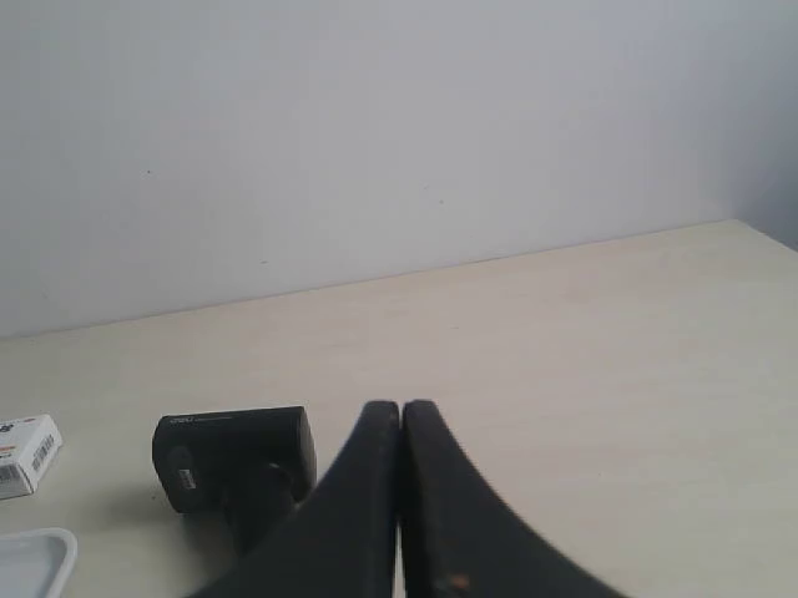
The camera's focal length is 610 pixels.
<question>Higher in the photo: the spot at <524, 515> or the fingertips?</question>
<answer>The fingertips are higher in the photo.</answer>
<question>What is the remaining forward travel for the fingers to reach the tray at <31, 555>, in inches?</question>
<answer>8.3 inches.</answer>
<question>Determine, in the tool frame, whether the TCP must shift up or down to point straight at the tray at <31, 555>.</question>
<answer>You'd move down.</answer>
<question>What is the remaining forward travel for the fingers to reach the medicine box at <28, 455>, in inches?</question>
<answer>11.0 inches.</answer>
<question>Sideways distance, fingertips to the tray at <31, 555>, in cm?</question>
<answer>Should be 23.3 centimetres to the left.</answer>
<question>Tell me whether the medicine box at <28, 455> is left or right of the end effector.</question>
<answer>Should be left.</answer>
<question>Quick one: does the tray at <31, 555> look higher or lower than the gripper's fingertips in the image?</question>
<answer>The tray at <31, 555> is lower in the image.</answer>
